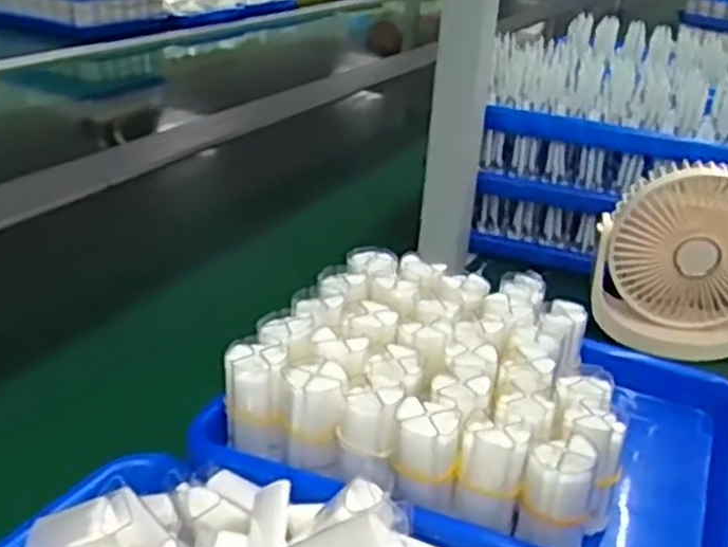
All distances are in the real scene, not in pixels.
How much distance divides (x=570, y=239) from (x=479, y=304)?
30.9 cm

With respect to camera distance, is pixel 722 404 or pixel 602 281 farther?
pixel 602 281

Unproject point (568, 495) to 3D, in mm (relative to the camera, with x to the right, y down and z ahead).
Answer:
(109, 118, 426)

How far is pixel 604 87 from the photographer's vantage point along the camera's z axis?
0.82 meters

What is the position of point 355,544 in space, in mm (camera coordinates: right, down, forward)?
(-3, 127, 389)

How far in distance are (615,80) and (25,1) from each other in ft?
4.17

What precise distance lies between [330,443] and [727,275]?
39.4 centimetres

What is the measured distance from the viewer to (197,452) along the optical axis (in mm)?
505

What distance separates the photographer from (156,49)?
175.8cm

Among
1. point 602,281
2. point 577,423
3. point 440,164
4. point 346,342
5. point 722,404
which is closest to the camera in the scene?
point 577,423

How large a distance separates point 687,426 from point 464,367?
0.719 feet

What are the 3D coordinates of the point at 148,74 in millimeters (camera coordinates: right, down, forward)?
(-438, -410, 1764)

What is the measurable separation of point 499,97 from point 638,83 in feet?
0.48

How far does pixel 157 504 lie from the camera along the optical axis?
460 mm

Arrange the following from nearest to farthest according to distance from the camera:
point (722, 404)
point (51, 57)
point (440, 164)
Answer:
1. point (722, 404)
2. point (440, 164)
3. point (51, 57)

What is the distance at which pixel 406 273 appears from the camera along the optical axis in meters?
0.61

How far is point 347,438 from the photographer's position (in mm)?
474

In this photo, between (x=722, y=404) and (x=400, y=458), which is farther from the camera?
(x=722, y=404)

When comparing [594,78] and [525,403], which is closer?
[525,403]

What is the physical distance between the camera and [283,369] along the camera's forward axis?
48.4cm

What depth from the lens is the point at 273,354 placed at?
0.50 m

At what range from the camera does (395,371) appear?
19.32 inches

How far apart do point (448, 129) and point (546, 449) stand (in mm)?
387
